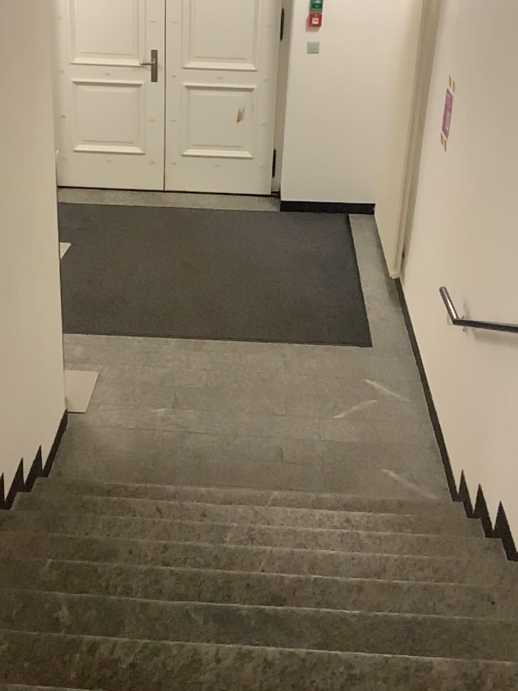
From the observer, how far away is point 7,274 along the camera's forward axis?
3.84 metres

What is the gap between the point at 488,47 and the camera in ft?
14.1

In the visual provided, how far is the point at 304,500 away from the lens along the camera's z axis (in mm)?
4385

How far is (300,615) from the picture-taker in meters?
3.00

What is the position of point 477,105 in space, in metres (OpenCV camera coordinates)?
(0.97, -1.06, 4.46)

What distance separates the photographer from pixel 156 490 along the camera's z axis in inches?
173

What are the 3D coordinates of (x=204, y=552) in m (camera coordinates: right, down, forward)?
(-0.19, 0.70, 3.56)

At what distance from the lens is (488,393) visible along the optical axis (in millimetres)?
4104

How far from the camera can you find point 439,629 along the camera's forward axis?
292 centimetres

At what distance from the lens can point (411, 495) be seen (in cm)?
459

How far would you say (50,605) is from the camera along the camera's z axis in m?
2.86
